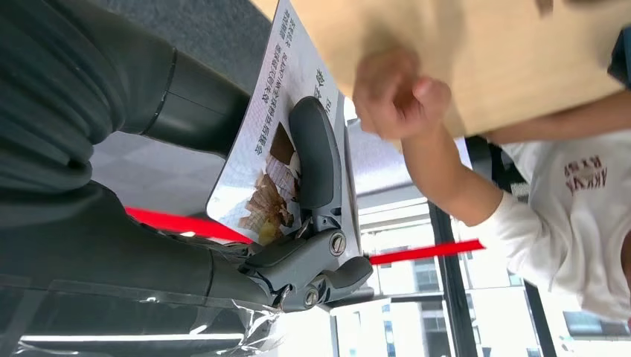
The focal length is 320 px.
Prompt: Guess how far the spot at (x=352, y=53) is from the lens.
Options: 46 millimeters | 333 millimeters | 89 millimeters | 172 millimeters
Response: 333 millimeters

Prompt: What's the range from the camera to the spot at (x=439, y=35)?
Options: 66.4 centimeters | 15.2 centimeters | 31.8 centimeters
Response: 31.8 centimeters

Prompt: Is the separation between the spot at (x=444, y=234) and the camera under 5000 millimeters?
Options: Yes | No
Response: Yes

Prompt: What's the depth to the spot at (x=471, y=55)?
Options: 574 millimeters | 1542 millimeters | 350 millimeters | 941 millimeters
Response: 350 millimeters

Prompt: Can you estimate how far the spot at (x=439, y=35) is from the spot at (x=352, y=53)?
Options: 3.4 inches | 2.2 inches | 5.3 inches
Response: 3.4 inches

